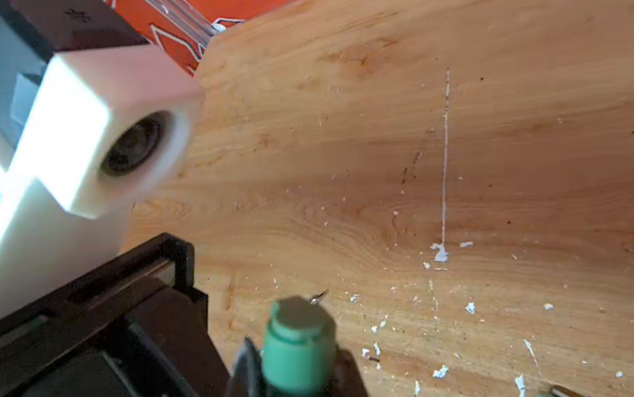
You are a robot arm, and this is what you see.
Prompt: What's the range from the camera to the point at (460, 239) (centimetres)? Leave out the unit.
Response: 37.5

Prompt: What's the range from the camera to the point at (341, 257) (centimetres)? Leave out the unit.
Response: 44.6

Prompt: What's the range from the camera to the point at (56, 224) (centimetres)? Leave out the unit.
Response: 11.8

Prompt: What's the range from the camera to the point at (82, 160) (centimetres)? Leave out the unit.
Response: 9.1

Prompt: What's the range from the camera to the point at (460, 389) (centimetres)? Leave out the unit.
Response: 33.6

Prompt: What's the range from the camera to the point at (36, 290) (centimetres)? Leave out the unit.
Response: 13.7

